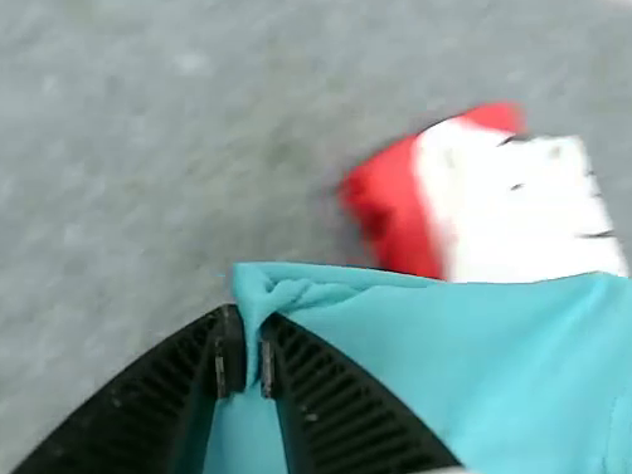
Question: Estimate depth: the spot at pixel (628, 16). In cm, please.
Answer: 44

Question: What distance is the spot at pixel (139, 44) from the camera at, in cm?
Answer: 25

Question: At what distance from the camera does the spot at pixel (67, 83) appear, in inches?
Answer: 9

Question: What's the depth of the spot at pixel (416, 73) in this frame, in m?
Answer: 0.33

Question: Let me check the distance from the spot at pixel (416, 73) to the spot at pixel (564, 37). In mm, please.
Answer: 139

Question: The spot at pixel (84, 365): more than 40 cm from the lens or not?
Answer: No

